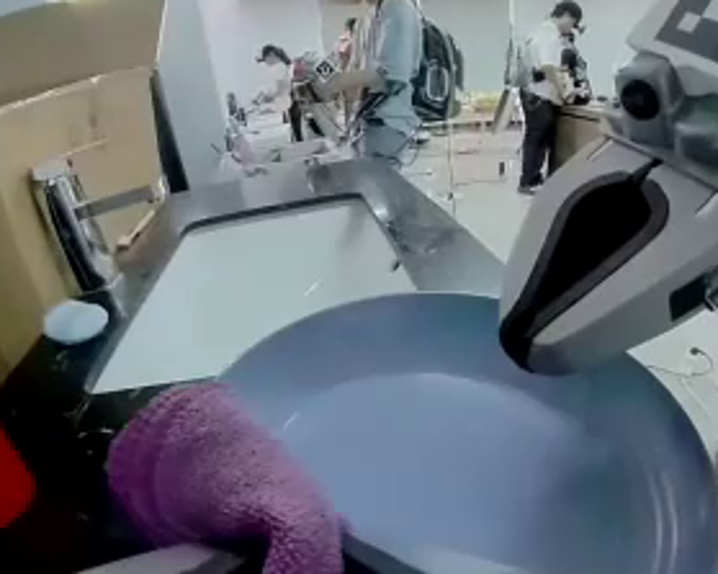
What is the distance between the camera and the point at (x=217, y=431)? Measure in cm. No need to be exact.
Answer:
10 cm
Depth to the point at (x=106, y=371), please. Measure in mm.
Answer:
294 mm
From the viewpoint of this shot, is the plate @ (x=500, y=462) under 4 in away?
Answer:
no
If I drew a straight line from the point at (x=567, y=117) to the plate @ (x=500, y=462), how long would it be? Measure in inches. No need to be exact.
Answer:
145 in
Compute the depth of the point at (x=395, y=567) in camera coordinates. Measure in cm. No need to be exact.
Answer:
7 cm
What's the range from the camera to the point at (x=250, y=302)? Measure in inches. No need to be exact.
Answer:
15 in
